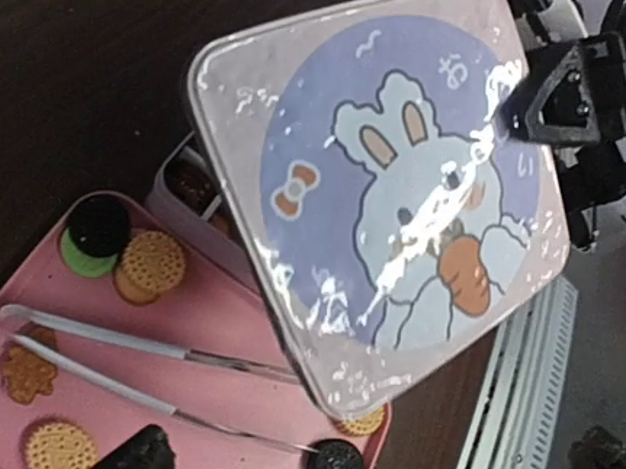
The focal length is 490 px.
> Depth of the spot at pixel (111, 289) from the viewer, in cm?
The depth is 33.8 centimeters.
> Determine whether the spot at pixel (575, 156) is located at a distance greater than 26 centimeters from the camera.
Yep
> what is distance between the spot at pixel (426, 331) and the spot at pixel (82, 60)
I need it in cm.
About 37.4 centimeters, straight-line.
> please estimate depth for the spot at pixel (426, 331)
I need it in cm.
Looks like 22.4 centimeters.
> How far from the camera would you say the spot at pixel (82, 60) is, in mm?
I'd estimate 395 millimeters.
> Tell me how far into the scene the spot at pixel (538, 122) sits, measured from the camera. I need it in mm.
235 millimeters or so.
